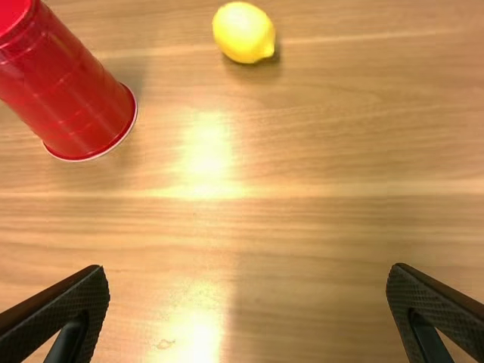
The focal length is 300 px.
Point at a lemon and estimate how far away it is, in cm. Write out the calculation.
Position in the image: (243, 32)
Edge pixels: (212, 32), (275, 32)
Size in the image = 275 - 212 = 63 px
True size: about 5.8 cm
Distance from the camera = focal length * true size / size in the image = 300 * 5.8 / 63 = 27.6 cm
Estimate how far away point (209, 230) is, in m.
0.231
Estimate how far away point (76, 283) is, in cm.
7.1
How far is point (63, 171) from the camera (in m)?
0.266
